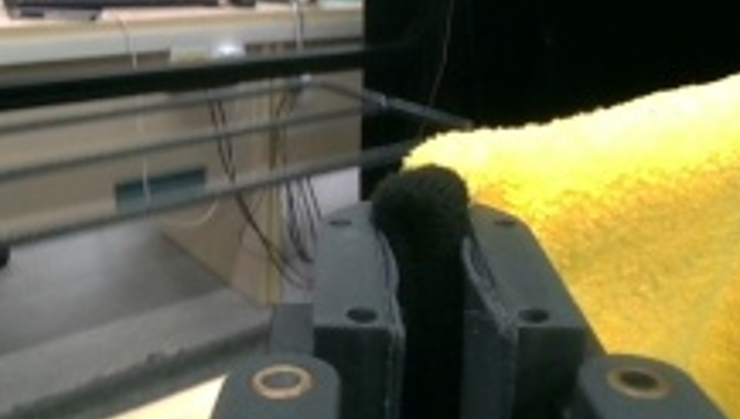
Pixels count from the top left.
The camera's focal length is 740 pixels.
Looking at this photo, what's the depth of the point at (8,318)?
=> 172cm
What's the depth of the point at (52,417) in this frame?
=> 142cm
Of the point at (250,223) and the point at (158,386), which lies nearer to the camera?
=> the point at (158,386)
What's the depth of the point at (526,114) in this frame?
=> 159cm
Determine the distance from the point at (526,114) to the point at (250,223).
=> 70cm
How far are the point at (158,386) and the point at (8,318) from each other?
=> 47cm
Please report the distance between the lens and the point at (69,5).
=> 145cm
